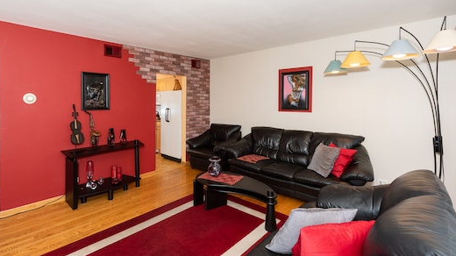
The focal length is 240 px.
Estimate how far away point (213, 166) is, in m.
3.279
